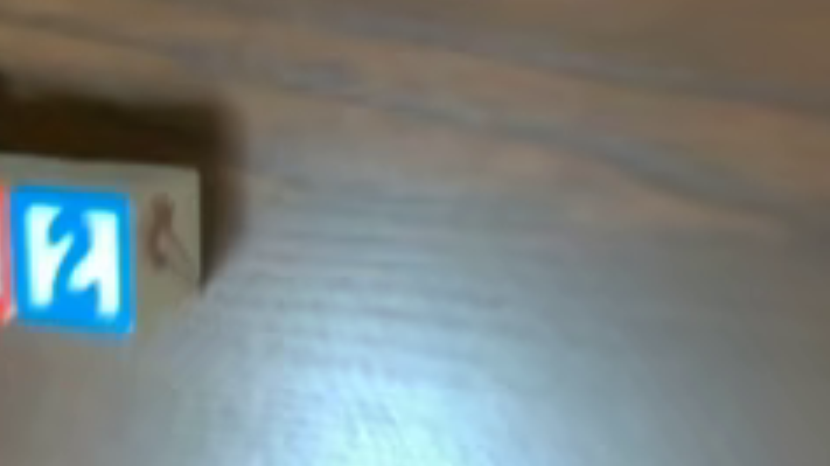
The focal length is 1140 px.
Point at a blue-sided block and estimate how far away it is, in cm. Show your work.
Position in the image: (71, 218)
Opposite edges: (73, 187), (73, 331)
Apparent size = 331 − 187 = 144 px
True size ≈ 3.1 cm
Distance from the camera = focal length × true size ÷ apparent size = 1140 × 3.1 ÷ 144 = 24.5 cm
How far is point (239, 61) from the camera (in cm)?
24.7
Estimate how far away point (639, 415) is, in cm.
23.4
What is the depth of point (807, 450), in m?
0.224
